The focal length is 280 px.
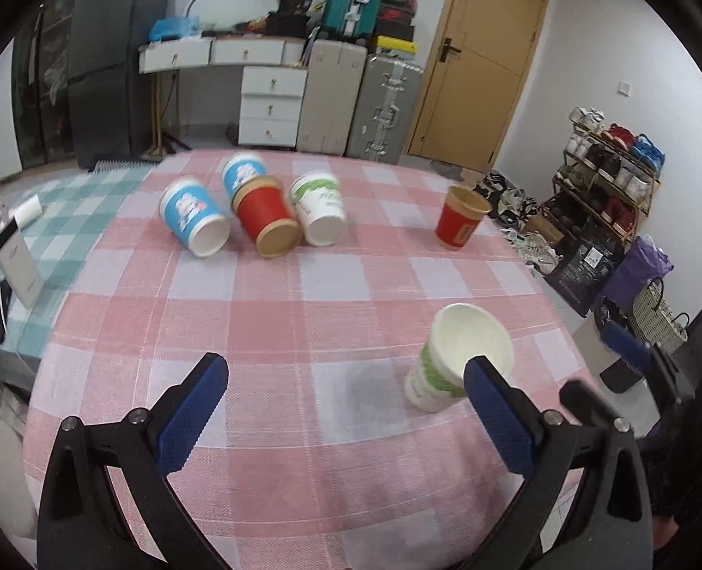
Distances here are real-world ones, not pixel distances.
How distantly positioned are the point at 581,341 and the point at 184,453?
1356 millimetres

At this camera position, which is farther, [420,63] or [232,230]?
[420,63]

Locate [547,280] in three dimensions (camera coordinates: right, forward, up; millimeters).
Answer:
(1115, 1333, 15)

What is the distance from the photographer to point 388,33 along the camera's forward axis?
1.206 meters

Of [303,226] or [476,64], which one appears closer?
[303,226]

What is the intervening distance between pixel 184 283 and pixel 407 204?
0.402 metres

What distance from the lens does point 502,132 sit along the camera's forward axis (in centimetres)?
219.9

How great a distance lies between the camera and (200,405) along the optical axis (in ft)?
0.265

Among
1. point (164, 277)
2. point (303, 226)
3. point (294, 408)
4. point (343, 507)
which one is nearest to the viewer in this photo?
point (343, 507)

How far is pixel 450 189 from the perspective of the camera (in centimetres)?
40.6

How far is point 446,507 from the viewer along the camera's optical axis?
17.6cm

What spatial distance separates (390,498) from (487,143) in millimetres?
2904

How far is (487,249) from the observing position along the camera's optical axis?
0.471 meters

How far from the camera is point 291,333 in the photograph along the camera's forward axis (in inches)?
10.56

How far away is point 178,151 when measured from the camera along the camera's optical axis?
1.592m

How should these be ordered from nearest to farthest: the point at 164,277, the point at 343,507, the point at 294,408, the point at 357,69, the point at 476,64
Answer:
the point at 343,507 < the point at 294,408 < the point at 164,277 < the point at 357,69 < the point at 476,64

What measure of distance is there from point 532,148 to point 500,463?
2714mm

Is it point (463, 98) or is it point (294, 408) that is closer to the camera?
point (294, 408)

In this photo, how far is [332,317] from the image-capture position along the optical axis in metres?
0.294

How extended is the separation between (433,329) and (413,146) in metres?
2.428

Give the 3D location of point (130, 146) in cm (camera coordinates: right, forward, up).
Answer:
(-150.4, 132.5, 93.2)

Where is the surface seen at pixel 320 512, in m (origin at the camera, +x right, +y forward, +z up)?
(-0.022, 0.162, -0.171)

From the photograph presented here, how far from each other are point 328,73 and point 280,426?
1695 millimetres
